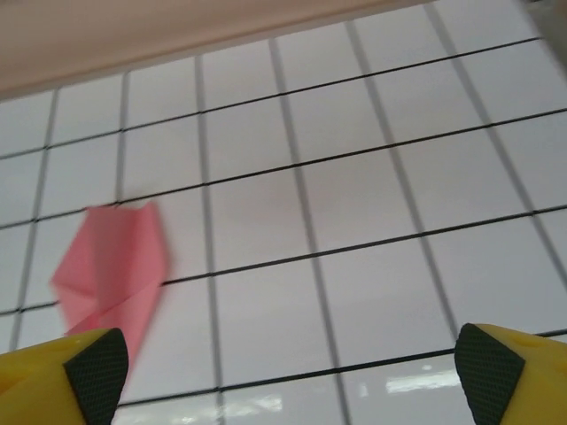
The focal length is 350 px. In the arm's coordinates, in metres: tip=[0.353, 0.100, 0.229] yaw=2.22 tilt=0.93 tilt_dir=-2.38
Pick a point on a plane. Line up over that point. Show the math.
Plane: at (113, 271)
Where the gripper would land: (330, 372)
Gap right in the image ≈ -0.198 m
Gap up in the image ≈ 0.093 m
Image right, in the arm's axes = (cos(yaw), sin(yaw)) = (cos(2.22), sin(2.22)) = (-0.605, 0.797)
Image up, in the arm's axes = (-sin(yaw), cos(yaw)) = (-0.797, -0.605)
Move = gap right · image right + gap up · image up = -0.198 · (-0.605, 0.797) + 0.093 · (-0.797, -0.605) = (0.046, -0.214) m
Target = tip + move = (0.353, 0.100) + (0.046, -0.214) = (0.399, -0.114) m
Length of the move = √(0.046² + (-0.214)²) = 0.219 m
Lined up already (within 0.02 m)? 0.219 ≥ 0.02, so no
